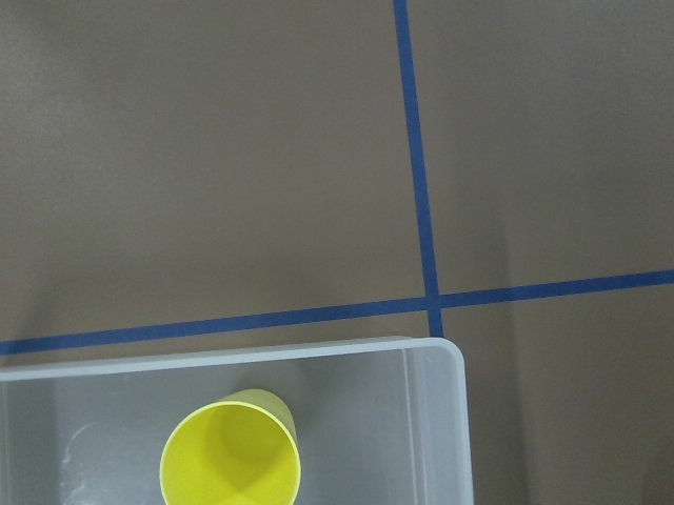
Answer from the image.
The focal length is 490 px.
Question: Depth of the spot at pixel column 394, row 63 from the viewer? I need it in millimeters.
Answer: 368mm.

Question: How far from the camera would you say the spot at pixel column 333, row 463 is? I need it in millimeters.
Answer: 348mm.

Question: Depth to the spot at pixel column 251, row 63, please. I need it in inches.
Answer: 14.4in.

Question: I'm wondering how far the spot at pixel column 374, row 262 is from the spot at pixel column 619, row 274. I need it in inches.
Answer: 7.2in.

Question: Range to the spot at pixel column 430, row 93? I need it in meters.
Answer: 0.367m.

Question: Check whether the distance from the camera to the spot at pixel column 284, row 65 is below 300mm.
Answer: Nope.

